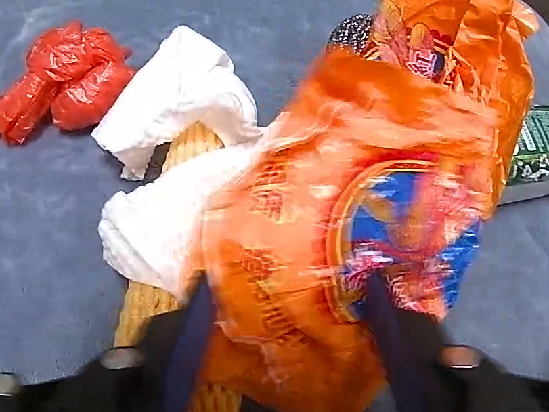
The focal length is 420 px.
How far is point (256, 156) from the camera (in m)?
0.116
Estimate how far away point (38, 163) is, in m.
0.181
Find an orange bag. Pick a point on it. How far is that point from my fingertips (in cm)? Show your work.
Where the fingertips would meet: at (287, 278), depth ≈ 13.1 cm
Orange bag: at (405, 155), depth ≈ 11.4 cm
Ahead = object depth - fingertip depth = 11.4 - 13.1 = -1.7 cm
Right of the fingertips ≈ 3.3 cm
Down from the fingertips ≈ -3.9 cm
Straight-line distance = √(ahead² + right² + down²) = √((-1.7)² + 3.3² + (-3.9)²) = 5.4 cm
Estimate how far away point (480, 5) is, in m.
0.149
